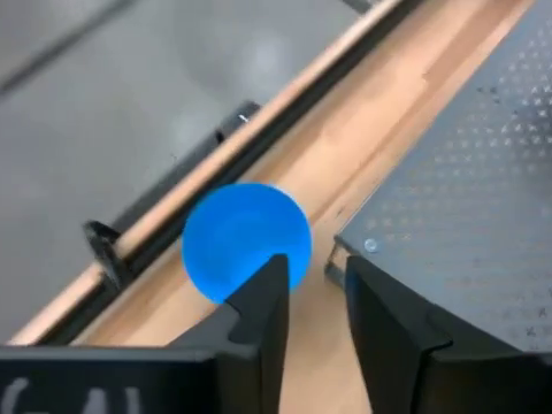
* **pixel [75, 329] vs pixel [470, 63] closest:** pixel [75, 329]
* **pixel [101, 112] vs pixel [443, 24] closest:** pixel [443, 24]
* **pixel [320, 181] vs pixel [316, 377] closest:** pixel [316, 377]
